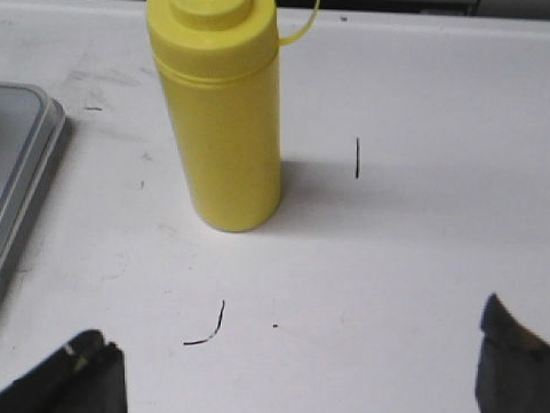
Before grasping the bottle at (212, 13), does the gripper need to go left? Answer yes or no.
Yes
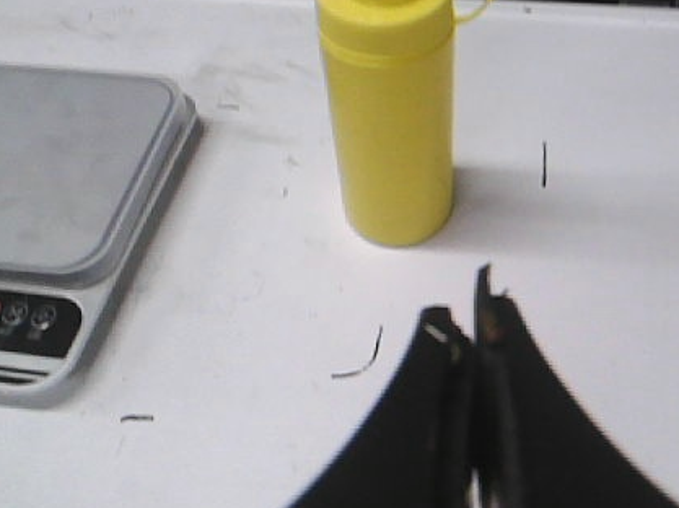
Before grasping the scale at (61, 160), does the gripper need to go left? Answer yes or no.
Yes
